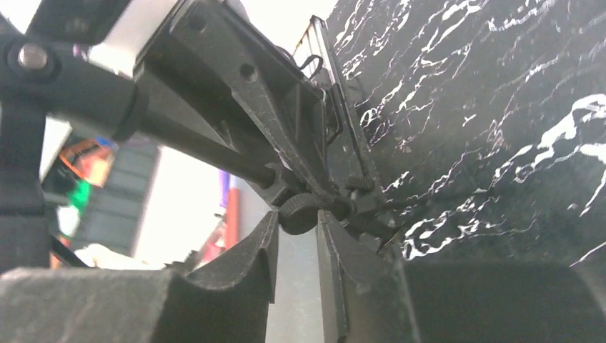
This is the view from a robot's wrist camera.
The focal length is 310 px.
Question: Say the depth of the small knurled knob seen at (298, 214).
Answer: ~151 millimeters.

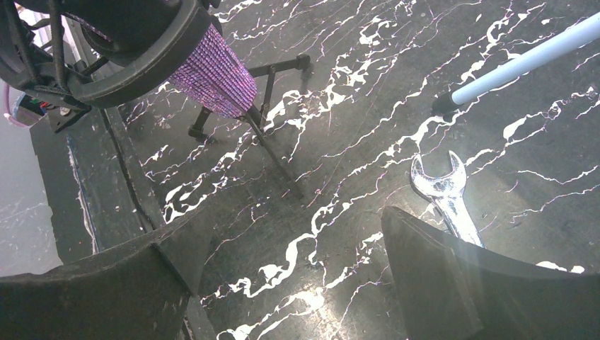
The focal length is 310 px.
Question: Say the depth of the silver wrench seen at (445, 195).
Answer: ~270 millimeters.

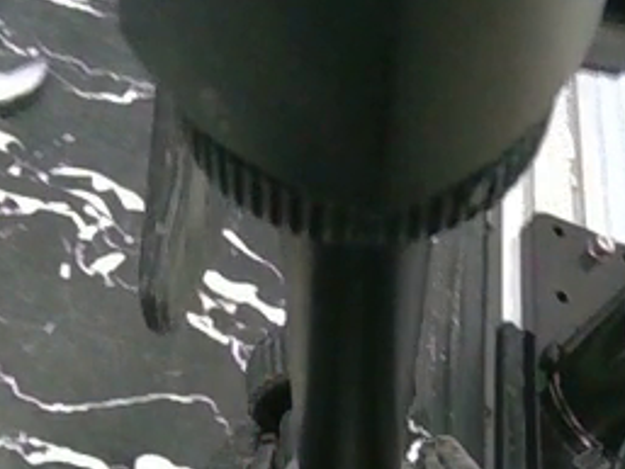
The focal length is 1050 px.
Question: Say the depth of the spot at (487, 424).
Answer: ~420 millimeters.

